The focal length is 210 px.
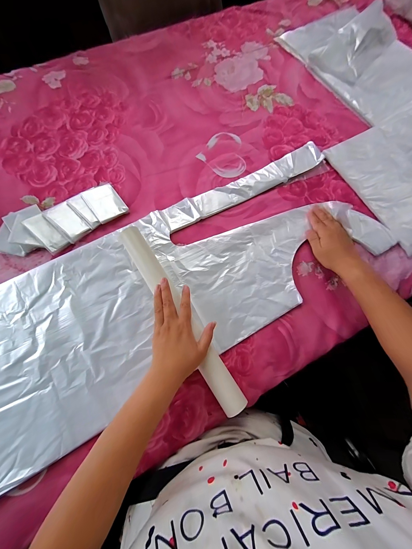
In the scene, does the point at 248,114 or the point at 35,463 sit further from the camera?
the point at 248,114

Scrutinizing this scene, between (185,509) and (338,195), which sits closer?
(185,509)

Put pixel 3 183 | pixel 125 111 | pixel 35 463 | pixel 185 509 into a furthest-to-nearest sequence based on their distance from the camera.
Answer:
pixel 125 111
pixel 3 183
pixel 35 463
pixel 185 509

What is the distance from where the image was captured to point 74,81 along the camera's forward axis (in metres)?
0.538

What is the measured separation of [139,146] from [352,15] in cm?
78.3

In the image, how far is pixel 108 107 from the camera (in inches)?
20.75

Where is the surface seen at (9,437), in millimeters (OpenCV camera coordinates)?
(-303, 252, 327)

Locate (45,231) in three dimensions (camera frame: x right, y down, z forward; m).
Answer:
(-0.309, -0.082, 0.408)

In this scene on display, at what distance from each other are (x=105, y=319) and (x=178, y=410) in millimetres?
199

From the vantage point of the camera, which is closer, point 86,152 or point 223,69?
point 86,152

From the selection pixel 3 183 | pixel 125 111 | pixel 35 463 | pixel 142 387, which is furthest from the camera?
pixel 125 111

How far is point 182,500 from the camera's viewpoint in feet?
0.739

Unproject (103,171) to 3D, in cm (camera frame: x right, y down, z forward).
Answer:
(-23.0, -23.1, 47.6)

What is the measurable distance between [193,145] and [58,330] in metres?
0.487

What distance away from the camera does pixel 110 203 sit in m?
0.444

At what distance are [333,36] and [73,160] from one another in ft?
2.551

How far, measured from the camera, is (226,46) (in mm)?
606

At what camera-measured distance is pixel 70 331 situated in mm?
374

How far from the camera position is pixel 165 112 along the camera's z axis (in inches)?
20.76

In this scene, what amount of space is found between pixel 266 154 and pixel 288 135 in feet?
0.283

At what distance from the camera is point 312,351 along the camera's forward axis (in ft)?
1.266

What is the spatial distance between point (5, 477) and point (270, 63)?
1044mm

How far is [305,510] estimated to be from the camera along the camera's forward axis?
7.35 inches
